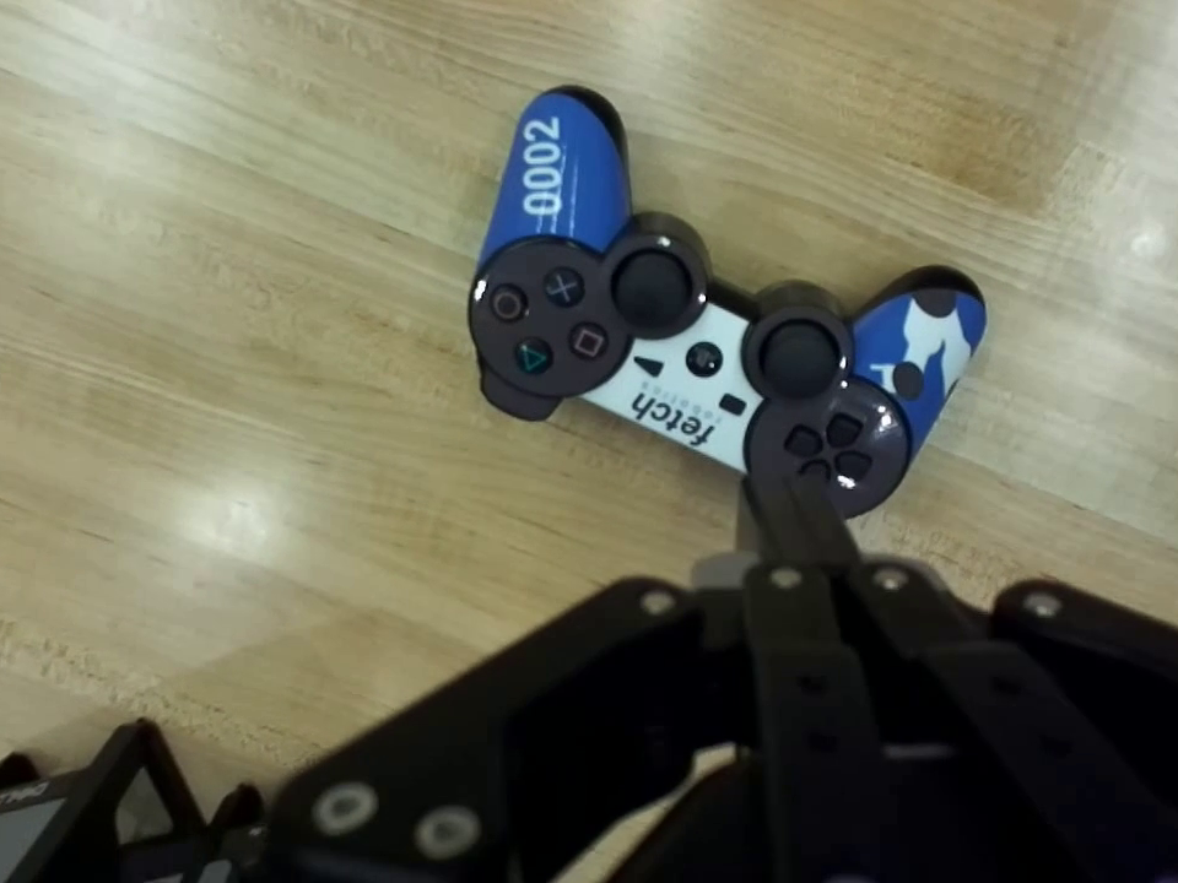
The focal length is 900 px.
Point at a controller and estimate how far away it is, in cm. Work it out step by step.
Pixel: (801, 390)
Edges: (490, 223), (924, 436)
Size in pixels = sqrt((924 - 490)**2 + (436 - 223)**2) = 483 px
Physical size ~ 13.9 cm
Distance from the camera = focal length * physical size / size in pixels = 900 * 13.9 / 483 = 25.9 cm
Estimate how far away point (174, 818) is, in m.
0.35
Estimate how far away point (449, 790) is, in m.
0.09
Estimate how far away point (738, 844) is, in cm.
8.2
